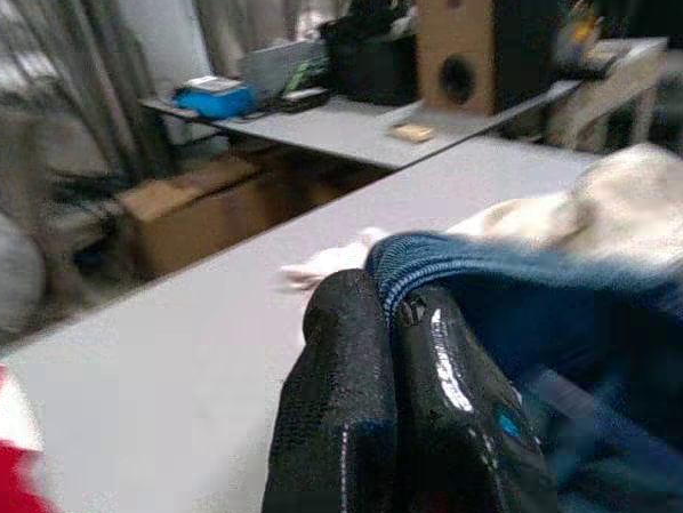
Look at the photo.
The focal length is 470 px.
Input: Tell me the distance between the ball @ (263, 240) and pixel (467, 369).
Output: There isn't a ball in this view.
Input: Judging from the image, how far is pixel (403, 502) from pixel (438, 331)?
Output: 2.4 centimetres
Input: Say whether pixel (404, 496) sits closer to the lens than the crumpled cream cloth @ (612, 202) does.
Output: yes
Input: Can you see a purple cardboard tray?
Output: no
